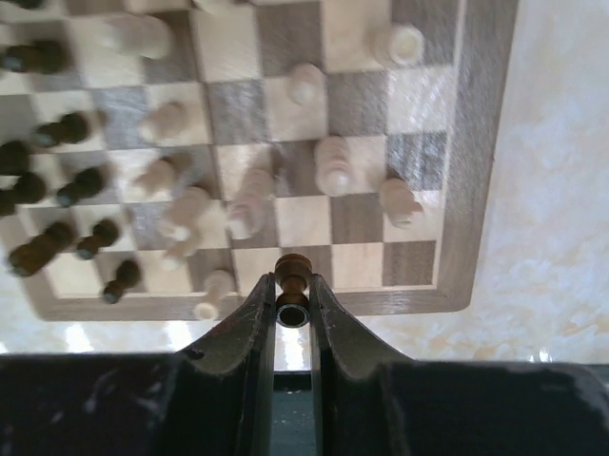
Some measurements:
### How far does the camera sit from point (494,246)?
0.240 metres

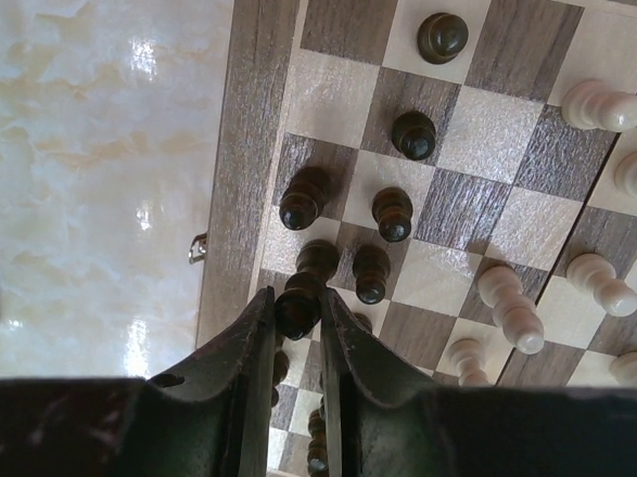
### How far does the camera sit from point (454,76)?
0.150 metres

